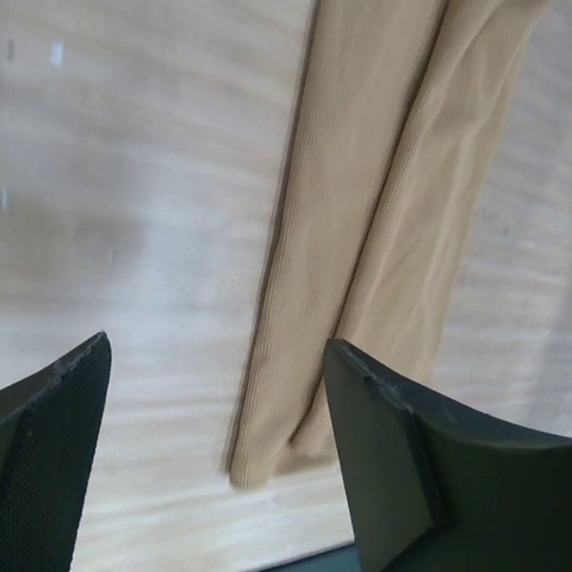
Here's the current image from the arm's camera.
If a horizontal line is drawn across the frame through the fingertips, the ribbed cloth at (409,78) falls above it.
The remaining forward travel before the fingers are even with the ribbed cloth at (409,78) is 6.3 inches.
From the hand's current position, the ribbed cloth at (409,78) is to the right.
